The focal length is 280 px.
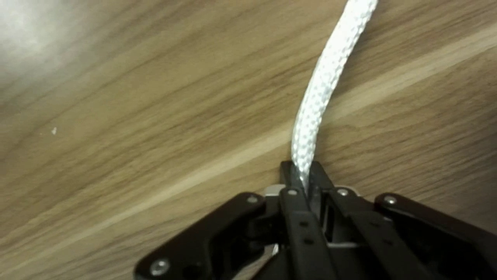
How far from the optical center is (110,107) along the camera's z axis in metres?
0.165

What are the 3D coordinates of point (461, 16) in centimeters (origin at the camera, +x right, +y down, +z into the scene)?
(11.3, -6.7, 15.2)

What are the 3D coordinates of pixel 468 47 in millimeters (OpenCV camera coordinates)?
(120, -51, 156)

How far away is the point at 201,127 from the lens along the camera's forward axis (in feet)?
0.550

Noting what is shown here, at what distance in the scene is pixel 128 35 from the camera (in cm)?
15.4

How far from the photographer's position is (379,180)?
0.177 m

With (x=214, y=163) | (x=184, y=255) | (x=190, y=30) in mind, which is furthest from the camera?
(x=214, y=163)

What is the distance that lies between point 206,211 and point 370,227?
111 mm

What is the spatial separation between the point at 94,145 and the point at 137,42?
67 mm

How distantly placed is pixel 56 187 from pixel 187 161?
8.5cm

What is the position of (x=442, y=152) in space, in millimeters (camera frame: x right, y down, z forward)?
(117, 7, 172)

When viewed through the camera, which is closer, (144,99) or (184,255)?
(184,255)

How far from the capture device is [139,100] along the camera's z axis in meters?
0.163

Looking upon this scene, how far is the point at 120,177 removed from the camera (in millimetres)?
176

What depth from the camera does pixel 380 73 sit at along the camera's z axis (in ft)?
0.524

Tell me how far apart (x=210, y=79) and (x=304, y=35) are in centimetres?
5.7

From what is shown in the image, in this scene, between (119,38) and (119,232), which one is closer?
(119,38)

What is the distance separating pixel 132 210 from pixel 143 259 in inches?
4.10

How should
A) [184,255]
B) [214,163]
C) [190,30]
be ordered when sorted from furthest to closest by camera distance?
[214,163] → [190,30] → [184,255]

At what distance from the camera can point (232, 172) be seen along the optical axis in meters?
0.175

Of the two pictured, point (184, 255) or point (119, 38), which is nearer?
point (184, 255)

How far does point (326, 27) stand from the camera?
0.153 m

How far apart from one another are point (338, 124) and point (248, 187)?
6.6 centimetres
